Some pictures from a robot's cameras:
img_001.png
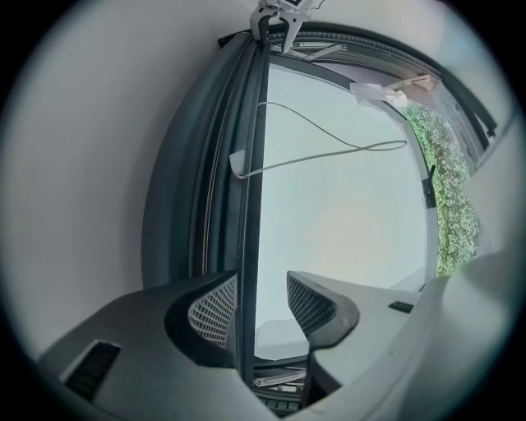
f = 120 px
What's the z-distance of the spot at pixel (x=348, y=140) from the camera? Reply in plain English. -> Looks like 271 millimeters.
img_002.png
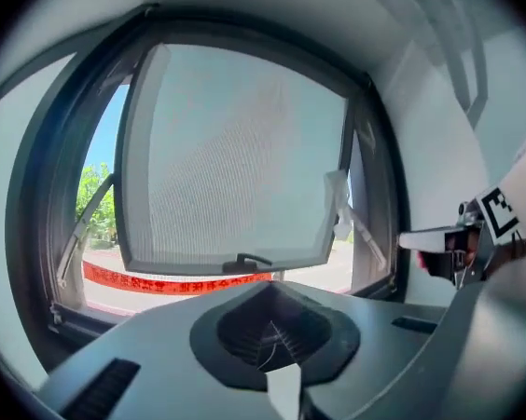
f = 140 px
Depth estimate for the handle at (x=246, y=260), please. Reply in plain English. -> Depth: 487 millimeters.
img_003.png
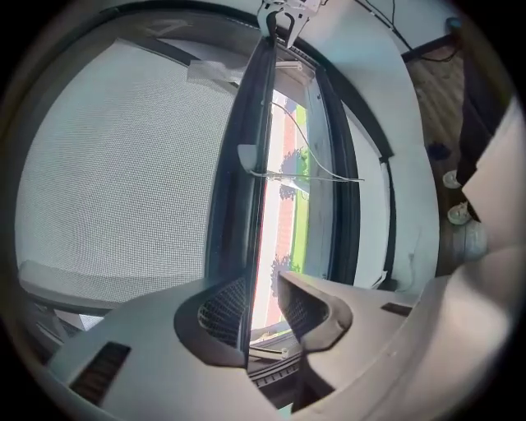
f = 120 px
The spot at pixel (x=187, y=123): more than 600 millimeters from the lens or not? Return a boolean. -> False
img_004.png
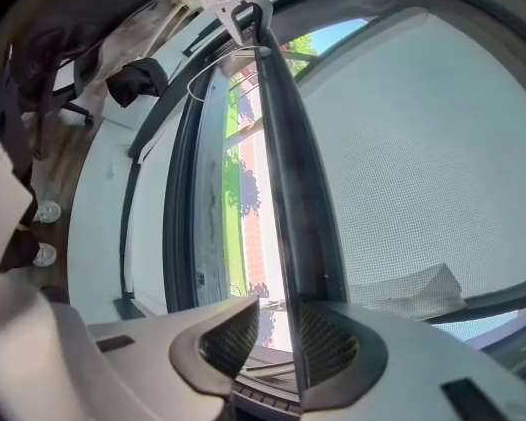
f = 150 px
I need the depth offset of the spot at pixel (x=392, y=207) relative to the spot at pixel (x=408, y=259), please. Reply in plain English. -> It's 42 millimeters farther away.
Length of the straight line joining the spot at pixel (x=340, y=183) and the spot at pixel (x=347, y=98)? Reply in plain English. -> That's roughly 266 millimeters.
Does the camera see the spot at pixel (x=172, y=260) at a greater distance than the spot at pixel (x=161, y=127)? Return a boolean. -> False
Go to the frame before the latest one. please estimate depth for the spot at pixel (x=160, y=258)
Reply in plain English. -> Depth: 249 millimeters.
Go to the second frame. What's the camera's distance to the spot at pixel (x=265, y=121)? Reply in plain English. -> Looks like 420 millimeters.
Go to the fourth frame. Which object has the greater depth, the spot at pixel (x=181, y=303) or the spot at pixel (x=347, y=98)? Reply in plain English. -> My answer is the spot at pixel (x=347, y=98).
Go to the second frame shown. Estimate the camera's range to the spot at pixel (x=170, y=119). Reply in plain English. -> The camera is 333 millimeters from the spot at pixel (x=170, y=119).
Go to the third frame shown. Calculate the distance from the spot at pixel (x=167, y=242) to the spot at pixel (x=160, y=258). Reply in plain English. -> Around 44 millimeters, point to point.
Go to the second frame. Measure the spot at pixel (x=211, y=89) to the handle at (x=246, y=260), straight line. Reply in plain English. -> I'd say 580 millimeters.
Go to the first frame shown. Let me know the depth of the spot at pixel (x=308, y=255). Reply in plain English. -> 214 millimeters.
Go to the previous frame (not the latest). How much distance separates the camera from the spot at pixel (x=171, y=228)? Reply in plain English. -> Roughly 276 millimeters from the viewpoint.
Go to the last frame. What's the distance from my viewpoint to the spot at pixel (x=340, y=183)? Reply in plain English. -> 358 millimeters.
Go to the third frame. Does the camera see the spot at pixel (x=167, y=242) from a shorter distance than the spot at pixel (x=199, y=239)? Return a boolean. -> True
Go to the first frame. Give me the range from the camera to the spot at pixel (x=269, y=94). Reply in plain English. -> Roughly 271 millimeters from the viewpoint.
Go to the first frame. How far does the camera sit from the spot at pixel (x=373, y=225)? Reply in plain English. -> About 242 millimeters.
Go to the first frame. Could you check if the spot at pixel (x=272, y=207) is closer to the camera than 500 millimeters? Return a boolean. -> True
